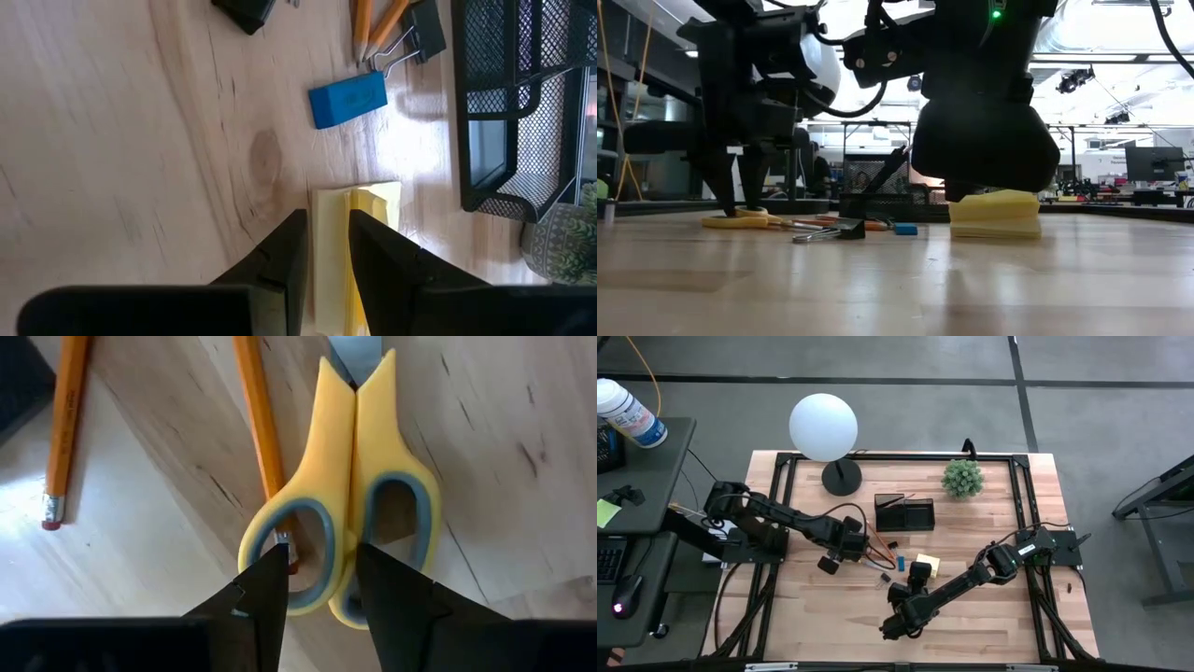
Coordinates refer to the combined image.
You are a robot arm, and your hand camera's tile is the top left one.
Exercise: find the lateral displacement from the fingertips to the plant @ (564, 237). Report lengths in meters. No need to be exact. 0.27 meters to the right
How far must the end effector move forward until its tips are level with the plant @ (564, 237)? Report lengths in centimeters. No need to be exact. About 18 centimeters
